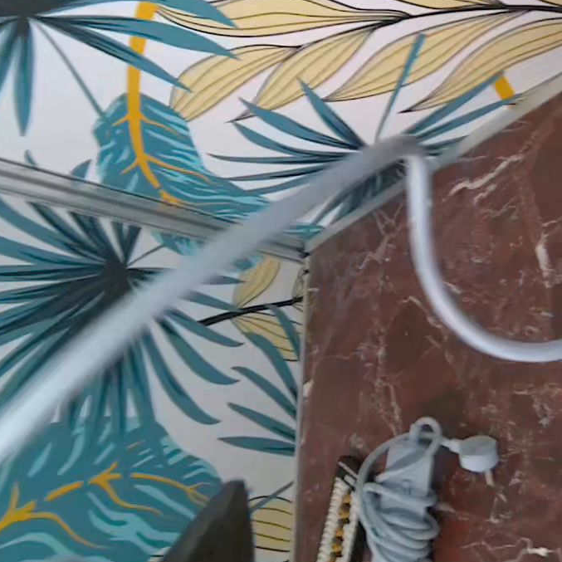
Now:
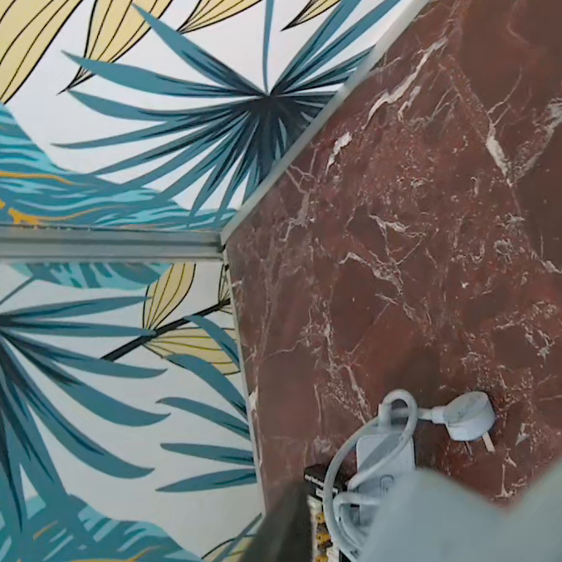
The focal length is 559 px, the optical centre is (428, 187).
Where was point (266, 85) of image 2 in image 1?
[376, 146]
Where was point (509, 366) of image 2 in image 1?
[516, 424]
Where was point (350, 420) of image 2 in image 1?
[384, 429]
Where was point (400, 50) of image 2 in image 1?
[486, 150]
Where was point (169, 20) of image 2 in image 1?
[319, 92]
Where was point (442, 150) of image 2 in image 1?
[502, 241]
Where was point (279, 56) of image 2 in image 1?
[391, 129]
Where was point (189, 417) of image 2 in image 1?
[253, 387]
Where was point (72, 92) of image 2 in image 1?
[235, 123]
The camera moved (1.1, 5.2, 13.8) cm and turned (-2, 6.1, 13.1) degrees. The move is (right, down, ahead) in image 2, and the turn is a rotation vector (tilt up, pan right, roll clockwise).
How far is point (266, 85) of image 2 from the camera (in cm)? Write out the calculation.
Same point in image 1: (376, 146)
Lens distortion: small, but non-square pixels can throw off triangulation
Depth ≈ 60.1 cm
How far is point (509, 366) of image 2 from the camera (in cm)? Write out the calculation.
Same point in image 1: (516, 424)
Lens distortion: small, but non-square pixels can throw off triangulation
Depth ≈ 41.7 cm
